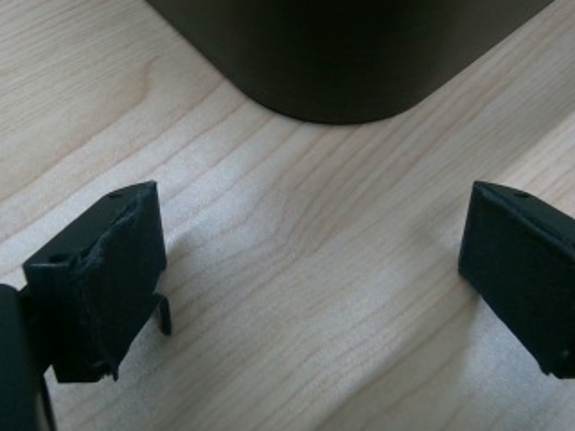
How far from the surface at column 484, row 410 is the surface at column 309, row 394?
Answer:
Roughly 3.9 cm.
How far into the scene is the surface at column 309, row 394, counting from the camera?
Answer:
8.8 cm from the camera.
how far away is the surface at column 256, row 345 from the camera in this shot
Answer:
The depth is 9.2 cm.
From this vantage point, how far off is the surface at column 424, row 209?
Answer:
It's 10.8 cm away.
I'm checking: the surface at column 520, row 117 further than 21 cm from the camera? Return a boolean.
Answer:
False
Measure how far the surface at column 256, row 345 and the surface at column 293, row 293 are from each other.
Answer:
Close to 1.5 cm.
